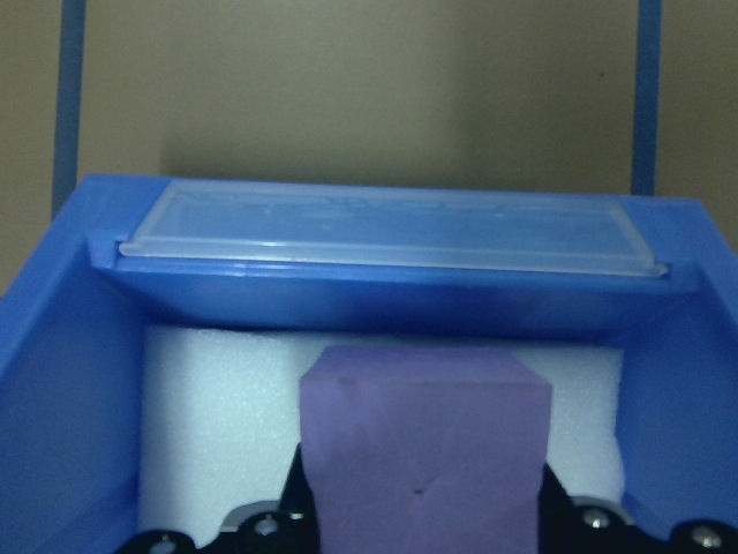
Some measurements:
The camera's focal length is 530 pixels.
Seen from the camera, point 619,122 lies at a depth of 21.9 centimeters.
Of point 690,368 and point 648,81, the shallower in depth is point 690,368.
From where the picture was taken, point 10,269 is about 21.8 centimeters away.
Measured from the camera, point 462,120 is 21.8 centimeters away.
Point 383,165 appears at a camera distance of 21.8 centimeters.
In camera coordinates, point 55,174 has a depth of 21.7 centimeters.
